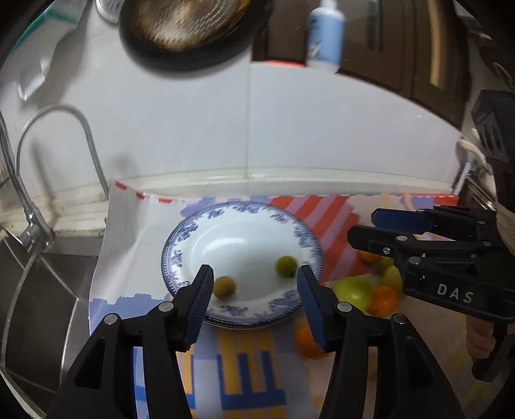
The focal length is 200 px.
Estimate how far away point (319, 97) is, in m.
0.271
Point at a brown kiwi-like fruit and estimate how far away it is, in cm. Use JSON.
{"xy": [224, 287], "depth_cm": 20.9}
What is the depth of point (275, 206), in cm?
34.0
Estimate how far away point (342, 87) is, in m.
0.259
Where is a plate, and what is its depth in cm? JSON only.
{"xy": [240, 238], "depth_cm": 29.5}
